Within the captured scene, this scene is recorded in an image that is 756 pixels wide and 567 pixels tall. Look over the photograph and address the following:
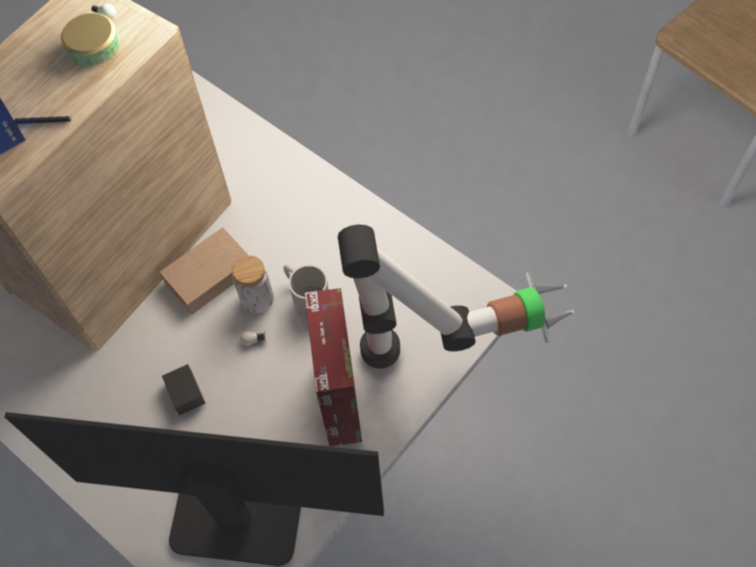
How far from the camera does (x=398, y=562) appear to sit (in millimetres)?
2538

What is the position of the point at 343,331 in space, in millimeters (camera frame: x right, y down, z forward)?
(-55, 78, 1535)

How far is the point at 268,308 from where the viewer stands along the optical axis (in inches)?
73.10

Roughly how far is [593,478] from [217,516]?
4.430 ft

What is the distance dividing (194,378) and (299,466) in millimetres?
467

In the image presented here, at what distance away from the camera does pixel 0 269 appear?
1.759m

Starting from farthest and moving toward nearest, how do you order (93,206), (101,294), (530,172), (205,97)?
(530,172) > (205,97) > (101,294) > (93,206)

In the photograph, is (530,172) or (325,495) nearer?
(325,495)

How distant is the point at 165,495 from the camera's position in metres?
1.699

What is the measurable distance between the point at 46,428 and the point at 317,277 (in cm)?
64.4

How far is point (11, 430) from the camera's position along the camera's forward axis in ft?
5.792

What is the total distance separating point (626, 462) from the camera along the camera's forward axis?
8.674 feet

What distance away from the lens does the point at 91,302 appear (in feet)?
5.662

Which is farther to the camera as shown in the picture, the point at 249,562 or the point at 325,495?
the point at 249,562

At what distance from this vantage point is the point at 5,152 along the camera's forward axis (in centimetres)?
142.6

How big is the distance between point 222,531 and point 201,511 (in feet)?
0.172

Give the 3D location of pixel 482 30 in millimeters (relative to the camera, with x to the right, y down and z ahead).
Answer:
(371, -897, 3385)
